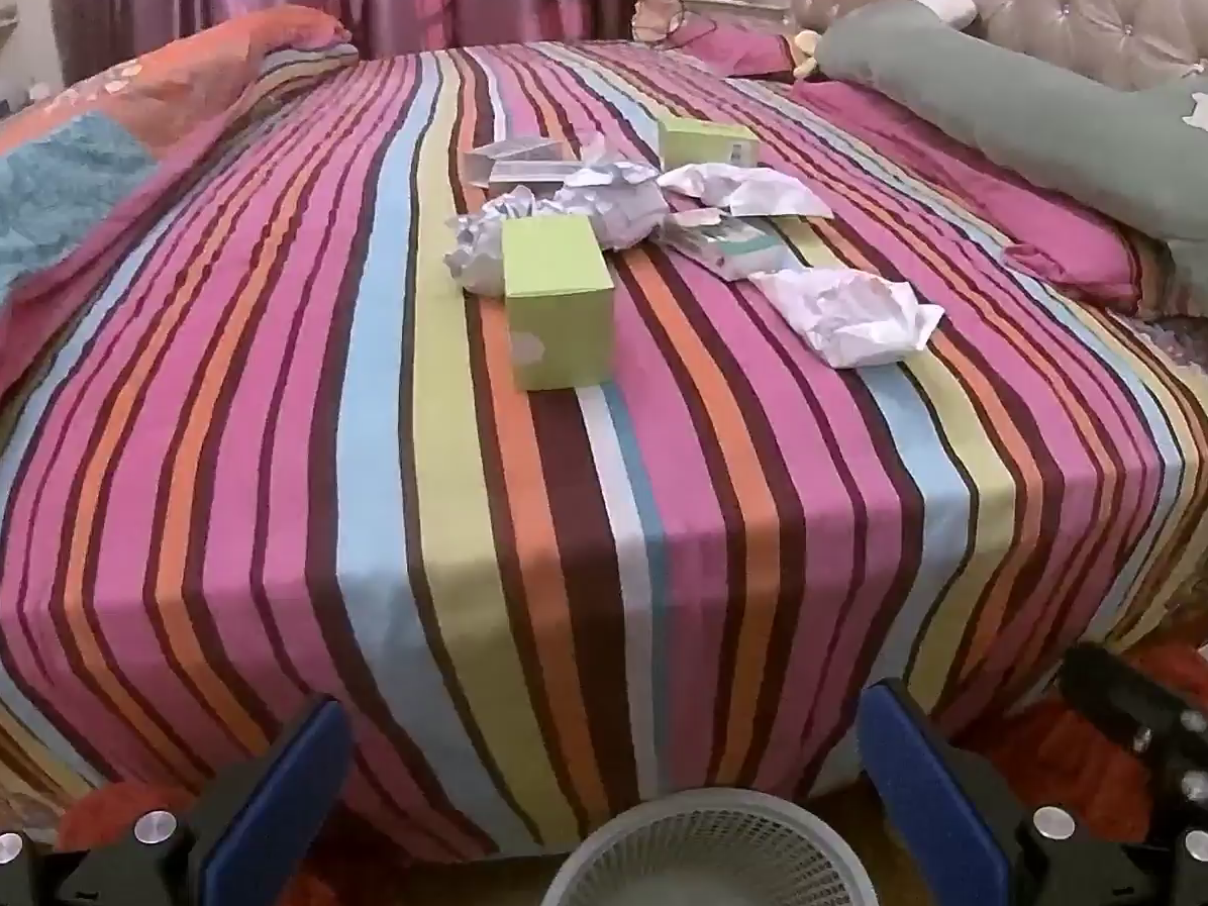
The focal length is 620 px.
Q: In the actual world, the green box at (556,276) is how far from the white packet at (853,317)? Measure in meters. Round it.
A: approximately 0.16 m
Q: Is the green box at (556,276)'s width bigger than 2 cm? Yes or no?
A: yes
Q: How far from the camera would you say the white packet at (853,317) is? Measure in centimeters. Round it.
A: approximately 30 cm
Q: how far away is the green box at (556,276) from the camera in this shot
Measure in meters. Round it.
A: approximately 0.26 m
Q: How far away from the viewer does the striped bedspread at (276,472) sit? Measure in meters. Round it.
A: approximately 0.27 m
